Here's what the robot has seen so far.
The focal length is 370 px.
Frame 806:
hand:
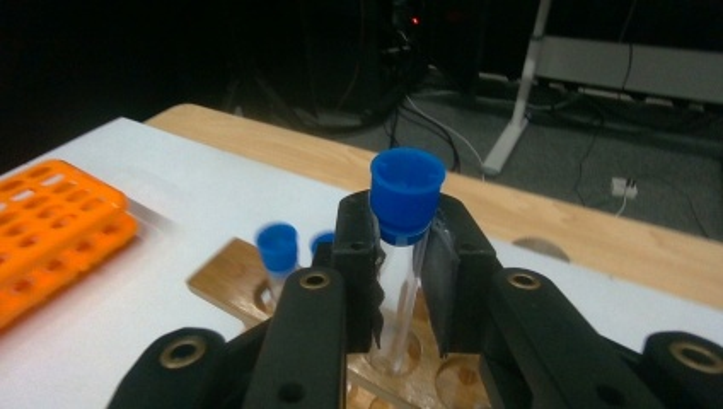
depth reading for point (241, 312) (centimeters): 17
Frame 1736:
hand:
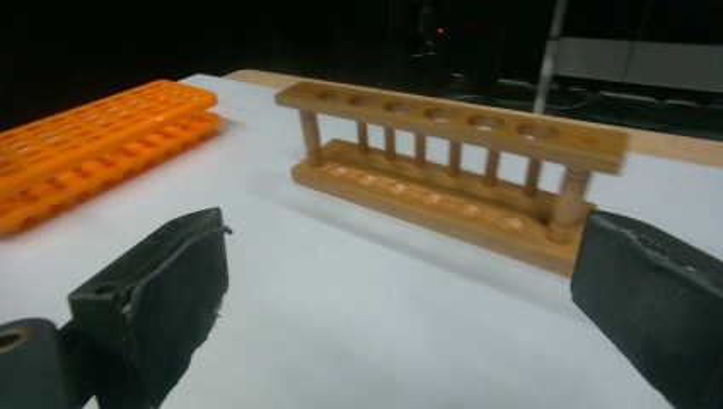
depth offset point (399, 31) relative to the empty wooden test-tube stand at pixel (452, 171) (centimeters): 122
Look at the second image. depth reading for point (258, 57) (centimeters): 162
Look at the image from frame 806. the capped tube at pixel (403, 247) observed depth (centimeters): 8
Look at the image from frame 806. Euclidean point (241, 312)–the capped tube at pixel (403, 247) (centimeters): 12
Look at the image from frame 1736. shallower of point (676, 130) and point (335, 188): point (335, 188)
